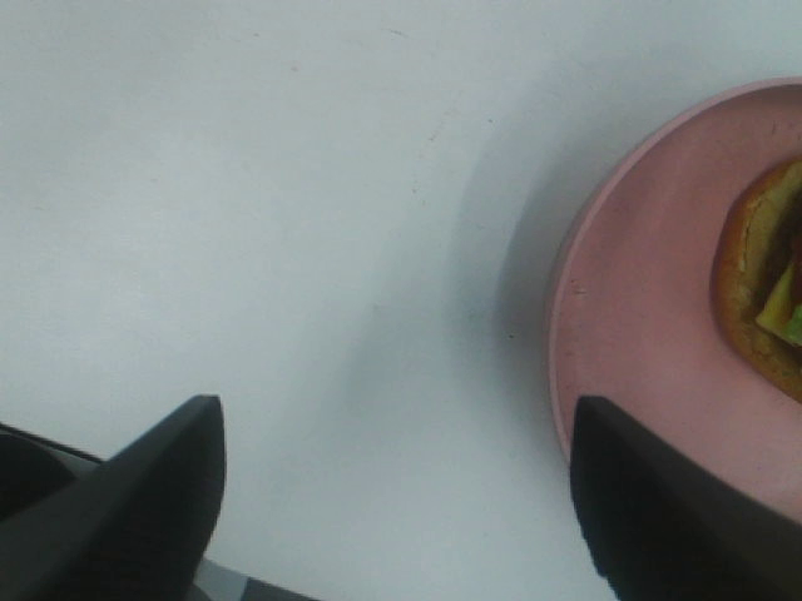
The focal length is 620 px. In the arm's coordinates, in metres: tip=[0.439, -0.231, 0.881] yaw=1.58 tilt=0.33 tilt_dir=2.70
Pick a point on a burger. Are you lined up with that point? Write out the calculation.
Burger: at (766, 282)
Going straight down, the gripper lands at: (345, 336)
Offset right in the picture ≈ 0.147 m
Offset up in the picture ≈ 0.025 m
Picture right, in the arm's axes = (cos(yaw), sin(yaw)) = (cos(1.58), sin(1.58)) = (-0.009, 1.000)
Picture up, in the arm's axes = (-sin(yaw), cos(yaw)) = (-1.000, -0.009)
Move = offset right × picture right + offset up × picture up = 0.147 × (-0.009, 1.000) + 0.025 × (-1.000, -0.009) = (-0.026, 0.147) m
Target = tip + move = (0.439, -0.231) + (-0.026, 0.147) = (0.413, -0.084) m
Distance to move = √((-0.026)² + 0.147²) = 0.149 m
Lined up (within 0.02 m)? 0.149 ≥ 0.02, so no
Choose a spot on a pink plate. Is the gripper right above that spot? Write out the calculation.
Pink plate: at (627, 327)
Going straight down, the gripper lands at: (345, 336)
Offset right in the picture ≈ 0.115 m
Offset up in the picture ≈ 0.003 m
Picture right, in the arm's axes = (cos(yaw), sin(yaw)) = (cos(1.58), sin(1.58)) = (-0.009, 1.000)
Picture up, in the arm's axes = (-sin(yaw), cos(yaw)) = (-1.000, -0.009)
Move = offset right × picture right + offset up × picture up = 0.115 × (-0.009, 1.000) + 0.003 × (-1.000, -0.009) = (-0.004, 0.115) m
Target = tip + move = (0.439, -0.231) + (-0.004, 0.115) = (0.435, -0.116) m
Distance to move = √((-0.004)² + 0.115²) = 0.115 m
Lined up (within 0.02 m)? 0.115 ≥ 0.02, so no
